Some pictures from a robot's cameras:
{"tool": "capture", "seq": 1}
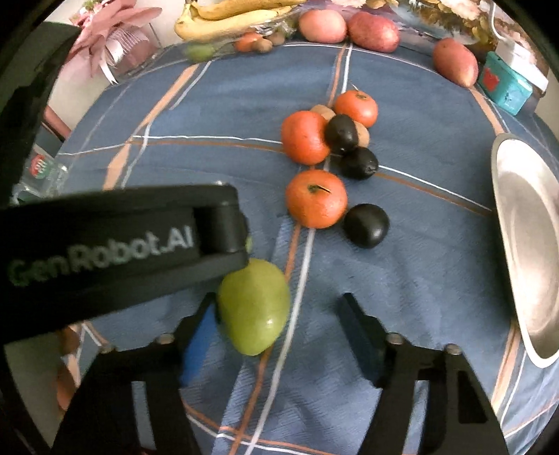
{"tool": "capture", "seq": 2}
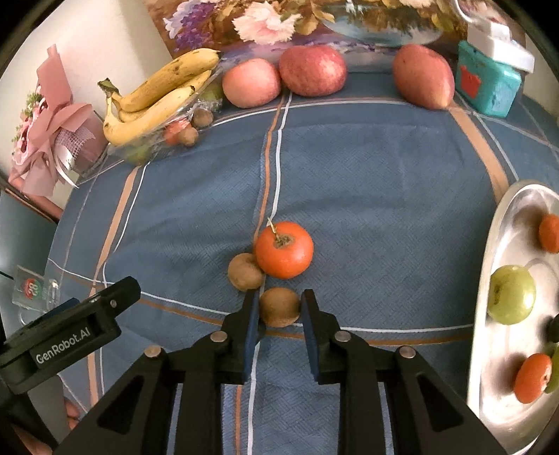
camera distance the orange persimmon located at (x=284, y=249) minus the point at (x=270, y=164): -6.2 cm
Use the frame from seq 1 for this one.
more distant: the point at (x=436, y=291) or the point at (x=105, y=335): the point at (x=105, y=335)
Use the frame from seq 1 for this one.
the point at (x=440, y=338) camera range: 10.1 cm
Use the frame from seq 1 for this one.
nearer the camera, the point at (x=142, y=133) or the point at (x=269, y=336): the point at (x=269, y=336)
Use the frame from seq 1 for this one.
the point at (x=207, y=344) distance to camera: 8.9 cm
